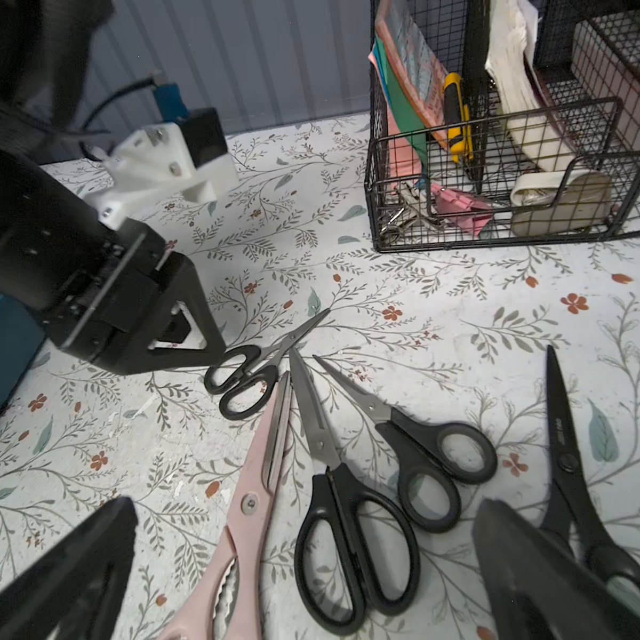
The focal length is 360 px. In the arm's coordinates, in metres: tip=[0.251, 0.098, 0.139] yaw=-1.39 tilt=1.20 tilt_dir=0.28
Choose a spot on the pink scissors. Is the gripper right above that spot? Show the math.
Pink scissors: pixel (244, 534)
Going straight down, the gripper lands at: (367, 584)
Gap right in the picture ~ -0.073 m
Gap up in the picture ~ 0.024 m
Picture right, in the arm's axes = (cos(yaw), sin(yaw)) = (cos(-1.39), sin(-1.39)) = (0.180, -0.984)
Picture up, in the arm's axes = (-sin(yaw), cos(yaw)) = (0.984, 0.180)
Move = gap right * picture right + gap up * picture up = -0.073 * (0.180, -0.984) + 0.024 * (0.984, 0.180) = (0.010, 0.076) m
New position = tip + move = (0.251, 0.098) + (0.010, 0.076) = (0.261, 0.174) m
Distance to move = sqrt(0.010**2 + 0.076**2) = 0.077 m
Lined up (within 0.02 m)? 0.077 >= 0.02, so no
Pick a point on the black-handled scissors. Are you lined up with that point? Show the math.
Black-handled scissors: pixel (415, 441)
Going straight down, the gripper lands at: (367, 584)
Gap right in the picture ~ 0.036 m
Gap up in the picture ~ 0.070 m
Picture right, in the arm's axes = (cos(yaw), sin(yaw)) = (cos(-1.39), sin(-1.39)) = (0.180, -0.984)
Picture up, in the arm's axes = (-sin(yaw), cos(yaw)) = (0.984, 0.180)
Move = gap right * picture right + gap up * picture up = 0.036 * (0.180, -0.984) + 0.070 * (0.984, 0.180) = (0.075, -0.023) m
New position = tip + move = (0.251, 0.098) + (0.075, -0.023) = (0.326, 0.075) m
Distance to move = sqrt(0.075**2 + (-0.023)**2) = 0.078 m
Lined up (within 0.02 m)? 0.078 >= 0.02, so no
